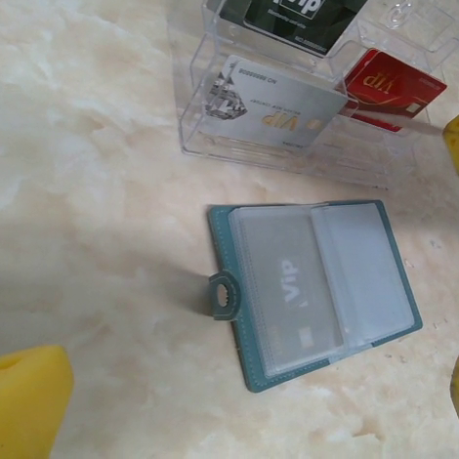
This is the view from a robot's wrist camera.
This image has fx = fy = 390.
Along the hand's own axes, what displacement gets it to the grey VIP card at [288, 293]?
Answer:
right by 1.6 centimeters, down by 6.1 centimeters, forward by 11.6 centimeters
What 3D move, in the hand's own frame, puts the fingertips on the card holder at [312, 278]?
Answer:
right by 3.1 centimeters, down by 6.0 centimeters, forward by 13.0 centimeters
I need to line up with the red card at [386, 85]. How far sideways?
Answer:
right by 8.9 centimeters
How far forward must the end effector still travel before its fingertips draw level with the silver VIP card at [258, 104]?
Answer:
roughly 17.2 centimeters
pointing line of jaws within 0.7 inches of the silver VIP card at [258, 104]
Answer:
no
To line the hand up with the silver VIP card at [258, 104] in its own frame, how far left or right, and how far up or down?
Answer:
left by 0.3 centimeters, up by 3.7 centimeters
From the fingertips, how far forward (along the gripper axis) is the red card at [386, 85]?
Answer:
roughly 22.4 centimeters
